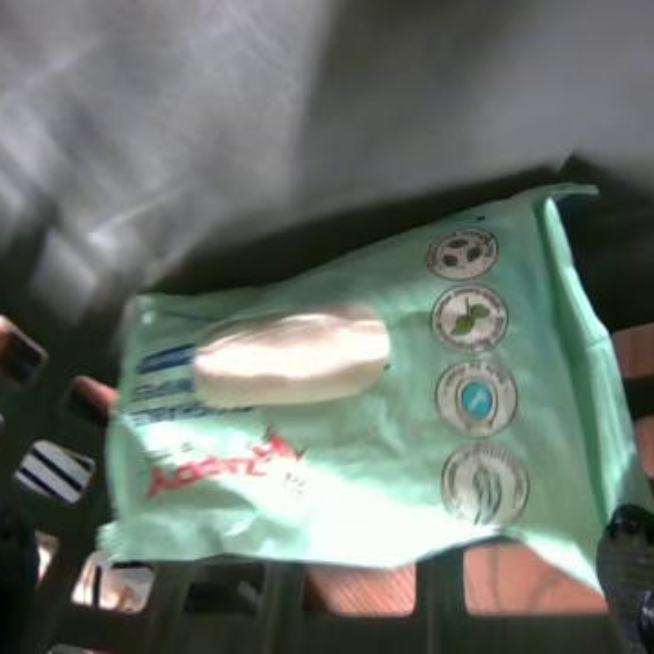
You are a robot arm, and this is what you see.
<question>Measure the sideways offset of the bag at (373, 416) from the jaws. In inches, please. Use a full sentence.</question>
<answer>Measured left/right from the fingertips, the bag at (373, 416) sits 0.5 in right.</answer>
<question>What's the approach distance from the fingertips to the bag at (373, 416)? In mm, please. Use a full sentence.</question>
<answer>The gripper's remaining advance to be level with the bag at (373, 416) is 21 mm.</answer>
